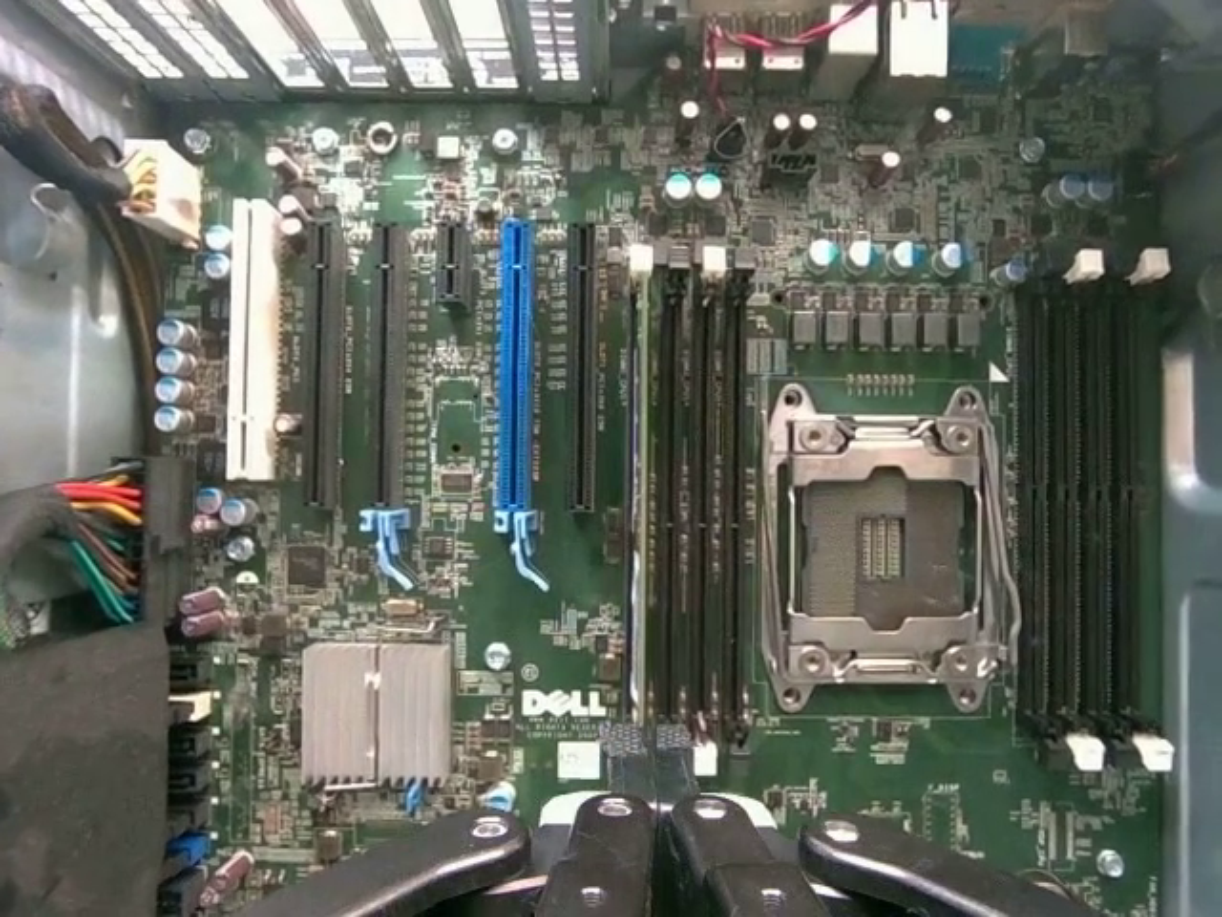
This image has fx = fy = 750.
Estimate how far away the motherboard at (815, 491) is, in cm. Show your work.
Real size ≈ 30.5 cm
Edge pixels: (199, 491), (1154, 491)
Apparent size = 1154 - 199 = 955 px
Depth = focal length · real size / apparent size = 750 · 30.5 / 955 = 24.0 cm
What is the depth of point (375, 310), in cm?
23.8
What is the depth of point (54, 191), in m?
0.201
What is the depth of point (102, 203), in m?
0.200
